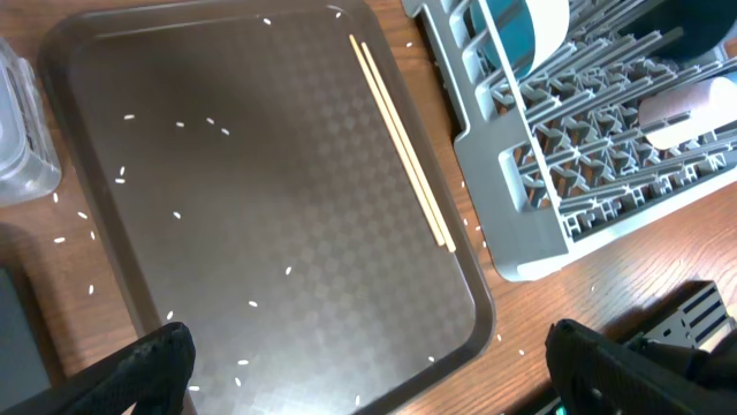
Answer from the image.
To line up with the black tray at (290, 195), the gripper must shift left.
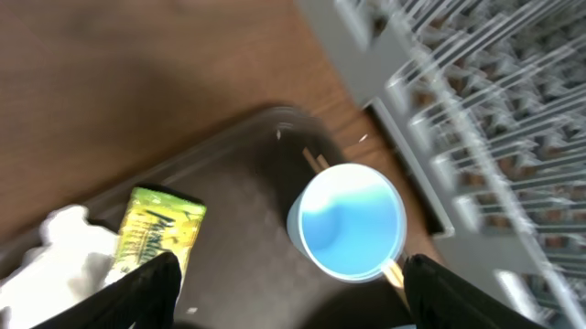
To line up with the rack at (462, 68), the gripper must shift right.
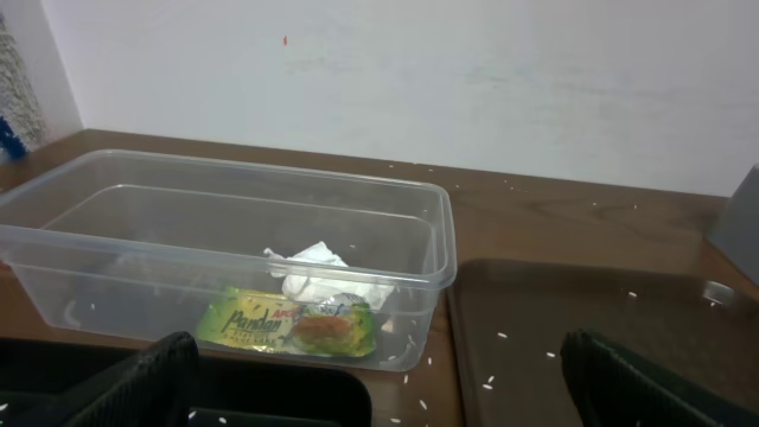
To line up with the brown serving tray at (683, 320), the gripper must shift right.
